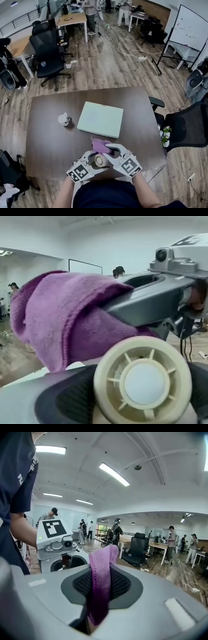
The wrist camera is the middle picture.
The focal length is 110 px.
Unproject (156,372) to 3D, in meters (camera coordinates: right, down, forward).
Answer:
(0.041, 0.045, 0.076)

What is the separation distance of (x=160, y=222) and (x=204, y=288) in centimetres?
343.7

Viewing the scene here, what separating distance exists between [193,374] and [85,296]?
11.3cm

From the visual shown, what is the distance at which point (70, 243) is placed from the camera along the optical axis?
3.222 m

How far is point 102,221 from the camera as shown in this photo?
2.458 meters

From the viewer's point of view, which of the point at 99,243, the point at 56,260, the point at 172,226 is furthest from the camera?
the point at 56,260

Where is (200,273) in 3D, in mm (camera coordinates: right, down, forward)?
(96, -50, 75)

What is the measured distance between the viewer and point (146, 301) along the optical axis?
0.074 m

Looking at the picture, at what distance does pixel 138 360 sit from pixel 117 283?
2.58 inches

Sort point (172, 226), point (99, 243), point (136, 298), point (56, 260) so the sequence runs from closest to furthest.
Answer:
point (136, 298), point (172, 226), point (99, 243), point (56, 260)

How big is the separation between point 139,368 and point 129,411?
0.135 feet

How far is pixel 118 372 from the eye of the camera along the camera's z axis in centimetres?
9.3

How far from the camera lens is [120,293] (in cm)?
8.6

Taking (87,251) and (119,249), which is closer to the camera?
(119,249)

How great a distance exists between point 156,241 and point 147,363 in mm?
3256

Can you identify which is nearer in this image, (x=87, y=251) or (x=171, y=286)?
(x=171, y=286)

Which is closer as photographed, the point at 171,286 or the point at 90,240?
the point at 171,286

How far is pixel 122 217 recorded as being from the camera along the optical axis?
2.185 m

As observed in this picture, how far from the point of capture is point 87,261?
316.9cm

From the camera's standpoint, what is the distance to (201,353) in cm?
132.2

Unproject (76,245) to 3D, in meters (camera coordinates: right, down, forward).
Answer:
(-1.033, -2.377, 3.150)

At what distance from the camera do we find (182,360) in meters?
0.075

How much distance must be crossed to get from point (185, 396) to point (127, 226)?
357.9 centimetres
